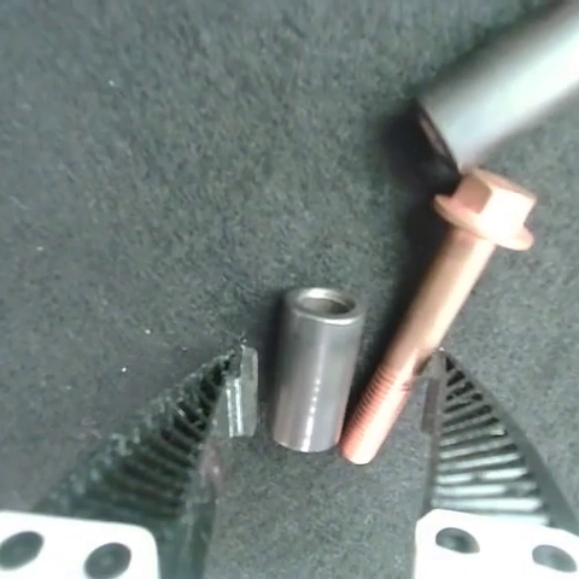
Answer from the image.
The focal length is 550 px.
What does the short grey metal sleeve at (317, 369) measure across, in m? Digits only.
0.019
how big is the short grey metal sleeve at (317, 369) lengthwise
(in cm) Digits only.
4.1
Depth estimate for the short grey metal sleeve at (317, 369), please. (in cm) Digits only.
12.8
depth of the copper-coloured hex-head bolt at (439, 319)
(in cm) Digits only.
12.9
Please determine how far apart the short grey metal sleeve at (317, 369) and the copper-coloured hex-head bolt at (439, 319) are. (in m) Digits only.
0.031
